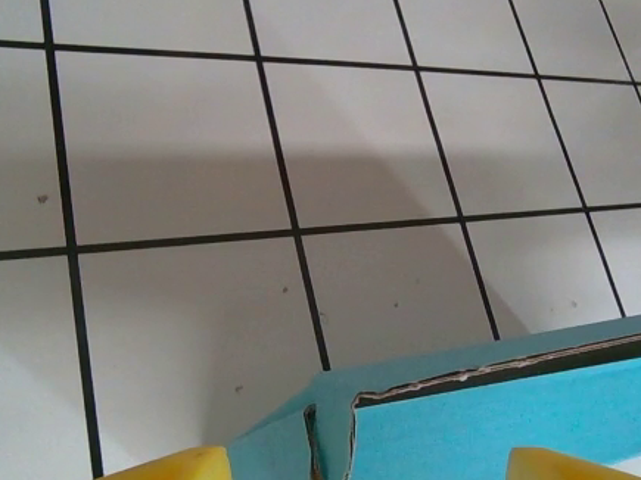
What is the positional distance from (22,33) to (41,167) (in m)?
0.068

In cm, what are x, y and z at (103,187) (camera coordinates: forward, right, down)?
(26.2, -9.4, -2.3)

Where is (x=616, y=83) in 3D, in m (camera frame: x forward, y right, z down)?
(0.428, 0.223, -0.118)

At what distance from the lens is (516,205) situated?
0.346 m

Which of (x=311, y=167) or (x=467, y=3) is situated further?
(x=467, y=3)

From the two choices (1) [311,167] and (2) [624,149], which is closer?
(1) [311,167]

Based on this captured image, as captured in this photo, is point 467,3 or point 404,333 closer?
point 404,333

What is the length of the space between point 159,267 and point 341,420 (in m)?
0.152

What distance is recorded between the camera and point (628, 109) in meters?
0.422

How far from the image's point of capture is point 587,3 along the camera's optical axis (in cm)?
45.0

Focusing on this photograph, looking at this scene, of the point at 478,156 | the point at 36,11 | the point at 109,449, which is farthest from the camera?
the point at 478,156

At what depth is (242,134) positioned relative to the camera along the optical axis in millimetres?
296

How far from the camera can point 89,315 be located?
24.0cm

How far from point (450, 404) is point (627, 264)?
28.0 centimetres

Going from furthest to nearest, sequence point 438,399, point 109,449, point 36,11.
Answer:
point 36,11 → point 109,449 → point 438,399

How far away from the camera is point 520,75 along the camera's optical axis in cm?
39.0

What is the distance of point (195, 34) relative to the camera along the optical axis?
30.8cm

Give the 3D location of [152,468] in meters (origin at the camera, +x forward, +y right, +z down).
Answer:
(0.081, -0.023, 0.032)

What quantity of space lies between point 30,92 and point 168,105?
5.9 centimetres

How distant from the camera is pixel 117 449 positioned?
0.225 meters

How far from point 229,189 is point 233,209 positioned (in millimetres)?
11

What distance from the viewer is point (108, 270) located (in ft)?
0.818

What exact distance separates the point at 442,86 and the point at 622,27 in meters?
0.208
